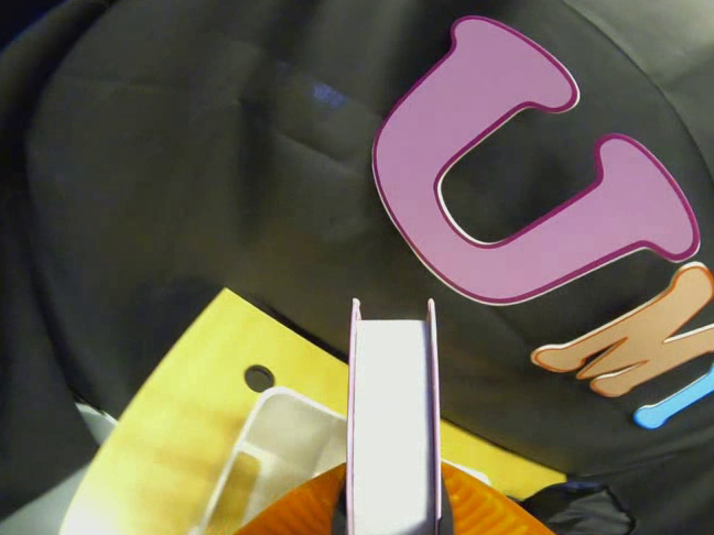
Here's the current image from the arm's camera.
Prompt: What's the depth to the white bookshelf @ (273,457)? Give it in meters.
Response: 0.399

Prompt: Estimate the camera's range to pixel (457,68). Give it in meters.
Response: 0.290

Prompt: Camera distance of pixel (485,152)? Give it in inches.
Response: 12.9

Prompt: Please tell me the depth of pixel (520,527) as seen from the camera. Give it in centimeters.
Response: 6.6

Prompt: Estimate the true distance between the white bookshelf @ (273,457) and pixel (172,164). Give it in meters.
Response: 0.443

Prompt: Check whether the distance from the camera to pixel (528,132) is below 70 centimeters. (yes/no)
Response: Yes

